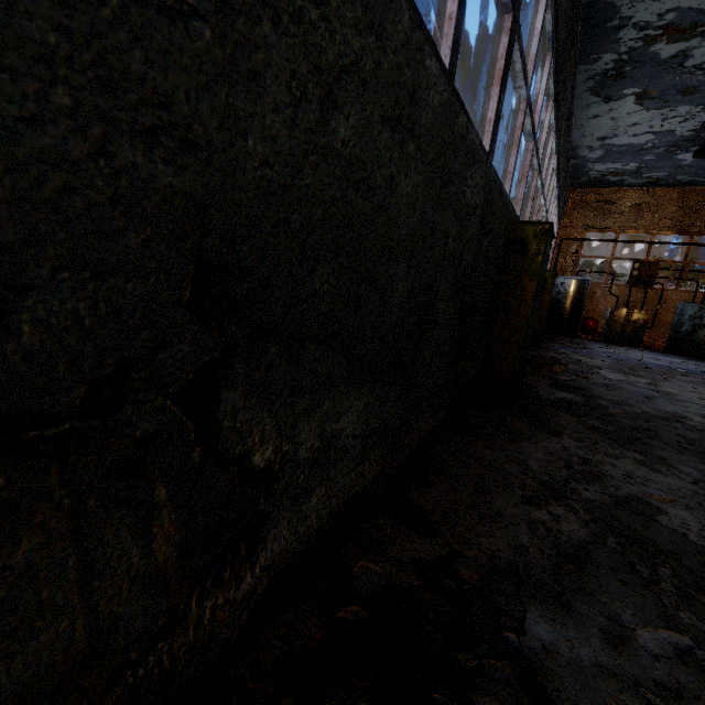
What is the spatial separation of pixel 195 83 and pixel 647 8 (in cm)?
985

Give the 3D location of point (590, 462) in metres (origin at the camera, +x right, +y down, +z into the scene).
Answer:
(2.36, 1.08, 3.49)

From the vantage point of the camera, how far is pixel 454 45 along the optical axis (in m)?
2.02

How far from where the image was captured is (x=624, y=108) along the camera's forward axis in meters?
9.68

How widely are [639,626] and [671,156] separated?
16.5m

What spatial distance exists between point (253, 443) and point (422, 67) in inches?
72.2

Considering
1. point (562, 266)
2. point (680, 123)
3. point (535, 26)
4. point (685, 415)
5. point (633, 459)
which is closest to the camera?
point (633, 459)

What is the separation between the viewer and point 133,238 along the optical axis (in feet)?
2.38

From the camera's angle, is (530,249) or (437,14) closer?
(437,14)

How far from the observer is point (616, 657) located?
1556mm

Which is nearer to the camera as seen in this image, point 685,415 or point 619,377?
point 685,415

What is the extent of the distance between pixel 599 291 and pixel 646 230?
3027mm

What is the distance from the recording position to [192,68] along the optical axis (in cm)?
76

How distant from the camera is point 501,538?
2234mm

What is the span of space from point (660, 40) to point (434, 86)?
9.30m

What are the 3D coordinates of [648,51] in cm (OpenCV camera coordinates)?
(627, -638, 747)

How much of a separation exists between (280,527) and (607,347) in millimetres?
16585

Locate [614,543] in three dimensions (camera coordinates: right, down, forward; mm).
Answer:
(1715, 1253, 2311)

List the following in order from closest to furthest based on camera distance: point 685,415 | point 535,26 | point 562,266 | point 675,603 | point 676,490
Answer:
point 675,603 → point 676,490 → point 535,26 → point 685,415 → point 562,266

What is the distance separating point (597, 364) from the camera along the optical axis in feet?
31.7

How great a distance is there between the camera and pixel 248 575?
4.25 ft

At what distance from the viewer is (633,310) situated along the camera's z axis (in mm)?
15398

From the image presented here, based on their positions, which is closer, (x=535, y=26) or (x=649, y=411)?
(x=535, y=26)
